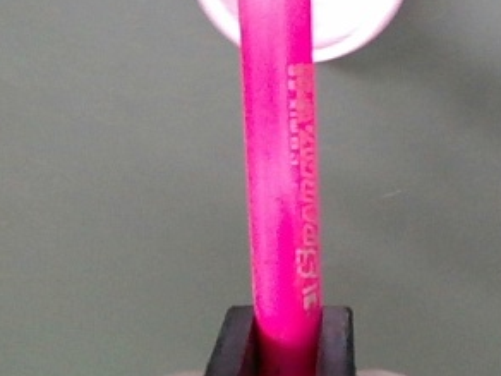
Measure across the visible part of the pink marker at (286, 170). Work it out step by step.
Actual span ≈ 1.4 cm
Edge pixels: (247, 172), (316, 169)
Span in the image = √((316 - 247)² + (172 - 169)²) = 69 px
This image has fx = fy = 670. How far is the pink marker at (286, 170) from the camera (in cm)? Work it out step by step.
Distance from the camera = focal length · actual span / span in the image = 670 · 1.4 / 69 = 13.6 cm
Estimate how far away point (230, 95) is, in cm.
40.7
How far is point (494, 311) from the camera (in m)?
0.445
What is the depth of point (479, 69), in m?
0.384
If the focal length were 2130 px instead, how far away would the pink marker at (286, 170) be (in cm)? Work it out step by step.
Distance from the camera = focal length · actual span / span in the image = 2130 · 1.4 / 69 = 43.2 cm
